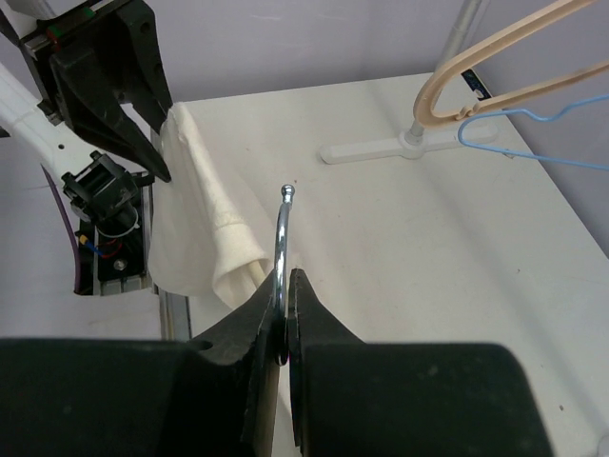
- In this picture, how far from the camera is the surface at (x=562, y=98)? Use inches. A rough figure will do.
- About 27 in.
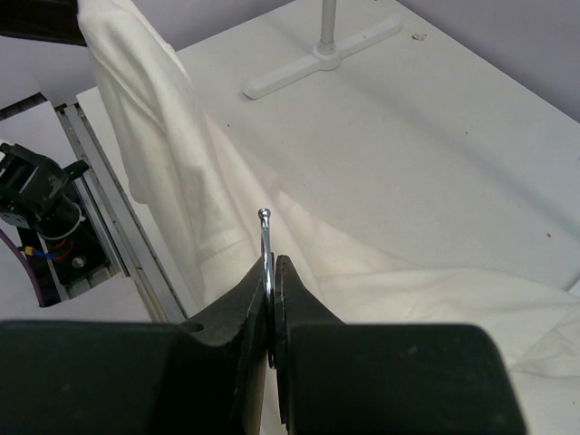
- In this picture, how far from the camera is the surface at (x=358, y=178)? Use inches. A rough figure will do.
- About 22 in.
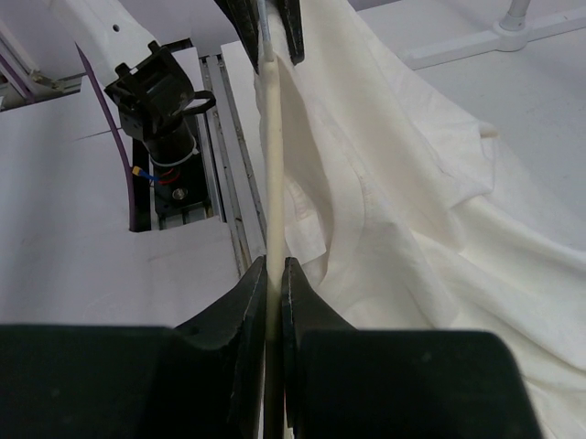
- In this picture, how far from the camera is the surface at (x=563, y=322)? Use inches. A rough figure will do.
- About 12 in.
